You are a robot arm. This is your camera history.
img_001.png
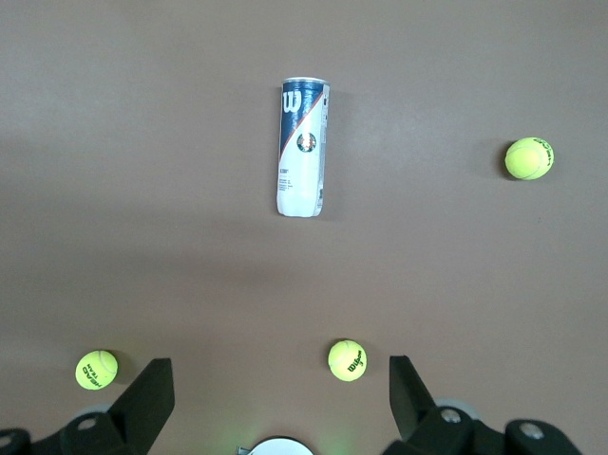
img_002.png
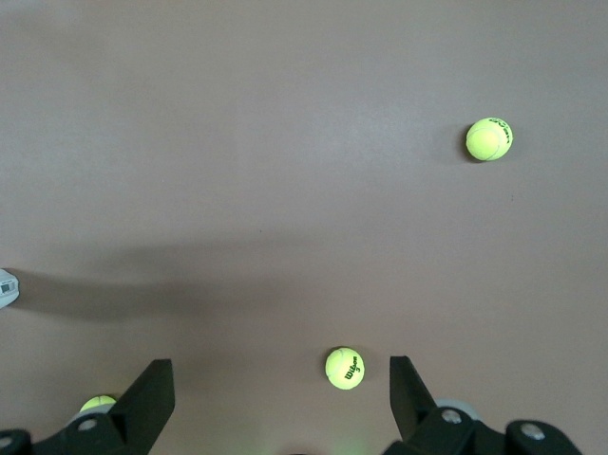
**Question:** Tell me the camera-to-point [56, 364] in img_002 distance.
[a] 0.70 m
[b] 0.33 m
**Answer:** a

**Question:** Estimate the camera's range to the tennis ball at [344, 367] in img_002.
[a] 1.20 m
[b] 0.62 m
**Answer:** b

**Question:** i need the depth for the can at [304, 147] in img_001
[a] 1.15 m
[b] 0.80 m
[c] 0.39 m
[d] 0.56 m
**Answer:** d

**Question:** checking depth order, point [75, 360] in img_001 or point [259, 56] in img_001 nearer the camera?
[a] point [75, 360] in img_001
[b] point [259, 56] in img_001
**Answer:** b

